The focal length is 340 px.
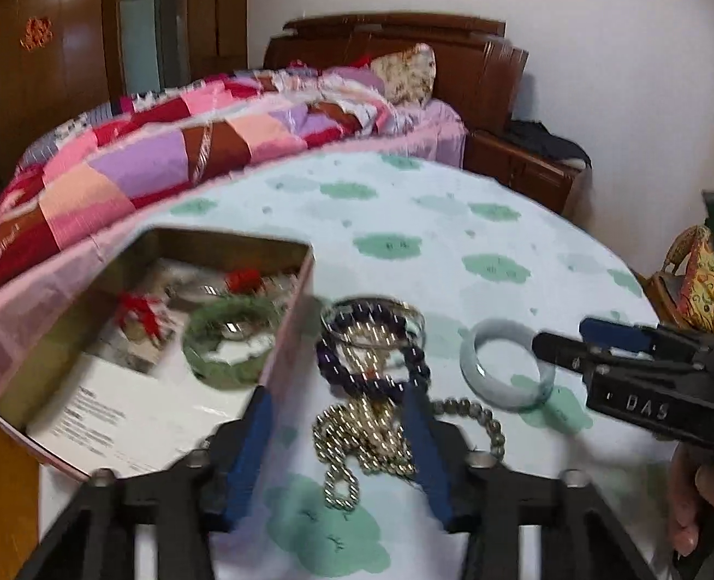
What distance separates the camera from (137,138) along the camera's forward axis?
26.87 inches

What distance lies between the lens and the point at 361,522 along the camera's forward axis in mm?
130

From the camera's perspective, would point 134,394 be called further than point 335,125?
No

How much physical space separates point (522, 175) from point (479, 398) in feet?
4.379

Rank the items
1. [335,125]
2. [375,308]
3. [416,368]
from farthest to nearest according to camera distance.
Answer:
1. [335,125]
2. [375,308]
3. [416,368]

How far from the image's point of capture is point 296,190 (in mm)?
384

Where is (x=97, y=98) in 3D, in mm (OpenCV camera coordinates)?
(-2103, -1653, 1821)

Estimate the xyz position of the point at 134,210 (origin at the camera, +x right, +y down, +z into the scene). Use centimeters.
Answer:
(-49.3, -18.7, 61.8)

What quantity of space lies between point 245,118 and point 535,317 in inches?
37.24

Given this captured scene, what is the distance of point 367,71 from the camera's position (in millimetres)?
1387

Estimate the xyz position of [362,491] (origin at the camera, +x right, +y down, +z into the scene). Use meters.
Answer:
(0.004, 0.099, 0.144)

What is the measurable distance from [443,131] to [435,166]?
38.95 inches

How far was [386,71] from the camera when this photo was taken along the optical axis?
140.1 centimetres

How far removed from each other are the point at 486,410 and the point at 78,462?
0.774ft

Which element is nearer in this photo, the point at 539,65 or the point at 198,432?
the point at 198,432

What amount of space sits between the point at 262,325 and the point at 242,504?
0.505ft

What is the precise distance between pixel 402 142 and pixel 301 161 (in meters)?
0.810

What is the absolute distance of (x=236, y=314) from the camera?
0.689 ft

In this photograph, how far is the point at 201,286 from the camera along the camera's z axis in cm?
24.3

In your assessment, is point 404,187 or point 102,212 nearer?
point 404,187

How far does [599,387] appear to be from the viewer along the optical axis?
0.353ft

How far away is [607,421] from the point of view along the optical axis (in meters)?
0.172

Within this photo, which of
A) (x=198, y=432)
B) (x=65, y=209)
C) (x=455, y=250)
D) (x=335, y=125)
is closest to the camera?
(x=198, y=432)
